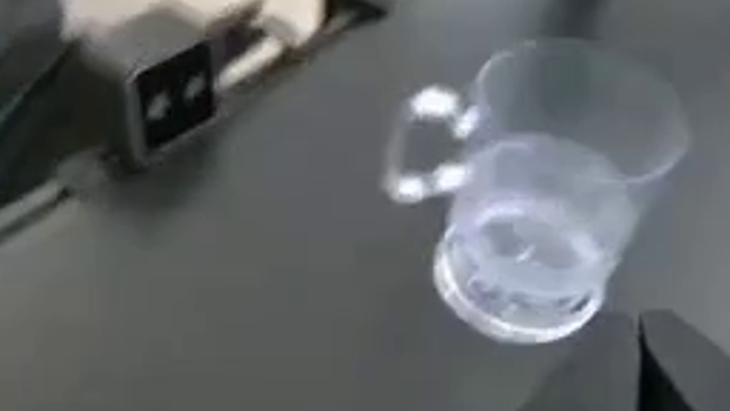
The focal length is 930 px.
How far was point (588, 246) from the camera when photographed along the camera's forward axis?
12.31 inches

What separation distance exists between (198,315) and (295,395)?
4.6 cm

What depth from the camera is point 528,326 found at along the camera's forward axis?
0.343 m

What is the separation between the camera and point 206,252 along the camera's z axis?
354 mm

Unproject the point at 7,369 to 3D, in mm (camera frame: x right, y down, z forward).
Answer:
(-108, 51, 312)

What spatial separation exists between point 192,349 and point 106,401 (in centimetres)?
3.1

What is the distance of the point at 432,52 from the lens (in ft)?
1.511

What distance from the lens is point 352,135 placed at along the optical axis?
1.343ft

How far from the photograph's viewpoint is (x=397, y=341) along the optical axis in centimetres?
33.3

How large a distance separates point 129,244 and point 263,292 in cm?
5.2

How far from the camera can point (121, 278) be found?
0.342m

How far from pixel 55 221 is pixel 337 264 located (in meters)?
0.101

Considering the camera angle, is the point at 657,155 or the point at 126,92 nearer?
the point at 657,155

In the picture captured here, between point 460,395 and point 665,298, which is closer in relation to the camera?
point 460,395

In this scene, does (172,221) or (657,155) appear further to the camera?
(172,221)

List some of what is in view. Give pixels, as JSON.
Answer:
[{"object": "clear cup", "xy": [537, 215]}]

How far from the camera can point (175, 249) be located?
354 mm

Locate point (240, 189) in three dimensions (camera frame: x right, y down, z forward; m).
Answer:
(-0.046, -0.006, 0.378)
